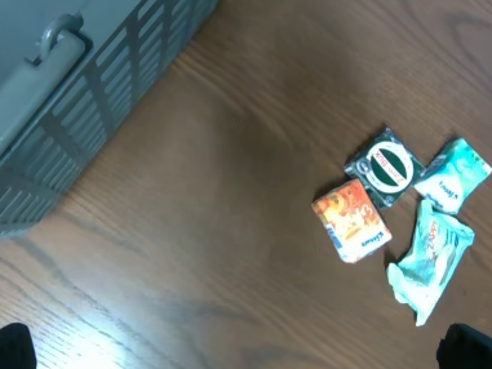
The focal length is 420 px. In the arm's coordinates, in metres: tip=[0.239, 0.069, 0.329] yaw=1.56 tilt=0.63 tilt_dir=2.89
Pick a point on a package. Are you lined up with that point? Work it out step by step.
Package: at (346, 210)
Going straight down, the gripper lands at: (174, 281)
Error right in the picture ~ 0.171 m
Error up in the picture ~ 0.074 m
Picture right, in the arm's axes = (cos(yaw), sin(yaw)) = (cos(1.56), sin(1.56)) = (0.011, 1.000)
Picture up, in the arm's axes = (-sin(yaw), cos(yaw)) = (-1.000, 0.011)
Move = error right * picture right + error up * picture up = 0.171 * (0.011, 1.000) + 0.074 * (-1.000, 0.011) = (-0.072, 0.172) m
Target = tip + move = (0.239, 0.069) + (-0.072, 0.172) = (0.167, 0.241) m
Distance to move = sqrt((-0.072)**2 + 0.172**2) = 0.186 m
Lined up (within 0.02 m)? 0.186 >= 0.02, so no
